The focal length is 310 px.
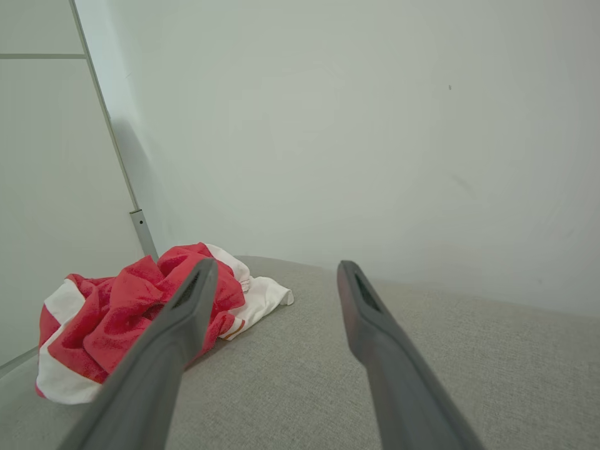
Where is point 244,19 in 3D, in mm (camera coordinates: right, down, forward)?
(-125, -458, 669)

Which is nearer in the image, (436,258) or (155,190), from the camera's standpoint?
(436,258)

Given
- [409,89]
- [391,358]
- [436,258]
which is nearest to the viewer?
[391,358]

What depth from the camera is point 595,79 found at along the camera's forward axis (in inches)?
16.02

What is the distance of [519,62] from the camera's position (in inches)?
17.57

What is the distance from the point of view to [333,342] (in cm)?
30.3

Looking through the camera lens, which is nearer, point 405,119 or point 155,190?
point 405,119

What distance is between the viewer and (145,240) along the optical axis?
3.317ft

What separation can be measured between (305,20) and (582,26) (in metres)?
0.432

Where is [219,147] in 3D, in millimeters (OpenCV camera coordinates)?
(-234, -220, 865)

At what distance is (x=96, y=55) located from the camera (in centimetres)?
101.2

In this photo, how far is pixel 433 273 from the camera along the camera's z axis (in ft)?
2.092

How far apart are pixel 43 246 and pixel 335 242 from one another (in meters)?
0.799

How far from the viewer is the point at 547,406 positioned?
21.4 cm

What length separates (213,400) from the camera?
0.844 ft

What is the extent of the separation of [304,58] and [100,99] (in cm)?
65.0

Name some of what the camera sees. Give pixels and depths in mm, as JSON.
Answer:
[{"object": "garment", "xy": [131, 307], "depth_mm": 282}]

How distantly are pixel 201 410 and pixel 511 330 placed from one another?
29.0 centimetres
